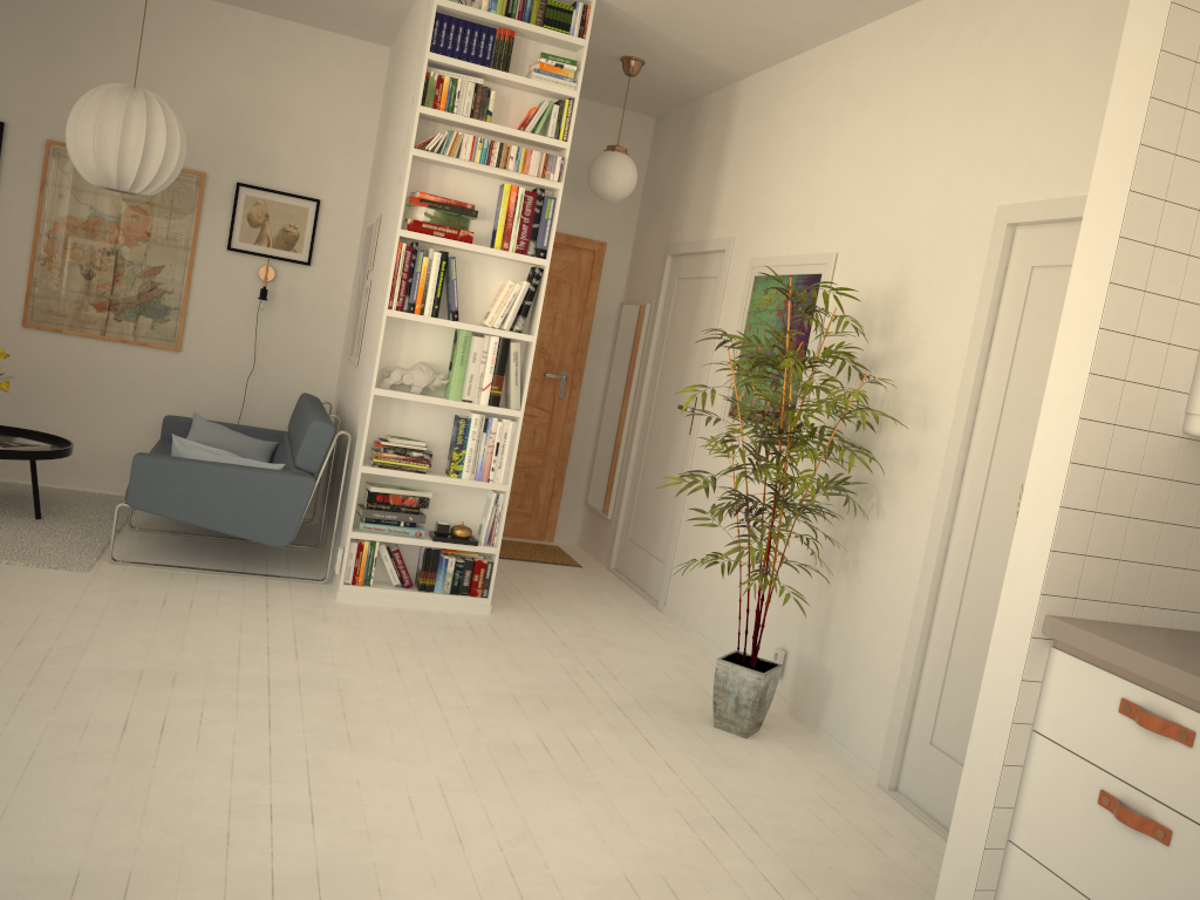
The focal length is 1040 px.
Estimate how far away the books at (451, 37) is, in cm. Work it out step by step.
Endpoints: (456, 18), (450, 56)
Real span: about 17.3 cm
Apparent span = sqrt((456 - 450)^2 + (56 - 18)^2) = 38 px
Distance from the camera = focal length * real span / apparent span = 1040 * 17.3 / 38 = 473.5 cm
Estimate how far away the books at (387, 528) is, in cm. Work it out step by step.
Endpoints: (358, 525), (424, 531)
Real span: about 31.3 cm
Apparent span = sqrt((424 - 358)^2 + (531 - 525)^2) = 66 px
Distance from the camera = focal length * real span / apparent span = 1040 * 31.3 / 66 = 493.2 cm
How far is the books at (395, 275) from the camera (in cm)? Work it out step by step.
Endpoints: (401, 241), (390, 309)
Real span: about 31.1 cm
Apparent span = sqrt((401 - 390)^2 + (309 - 241)^2) = 69 px
Distance from the camera = focal length * real span / apparent span = 1040 * 31.1 / 69 = 468.8 cm
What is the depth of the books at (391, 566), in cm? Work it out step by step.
Endpoints: (381, 543), (399, 587)
Real span: about 22.7 cm
Apparent span = sqrt((399 - 381)^2 + (587 - 543)^2) = 48 px
Distance from the camera = focal length * real span / apparent span = 1040 * 22.7 / 48 = 491.8 cm
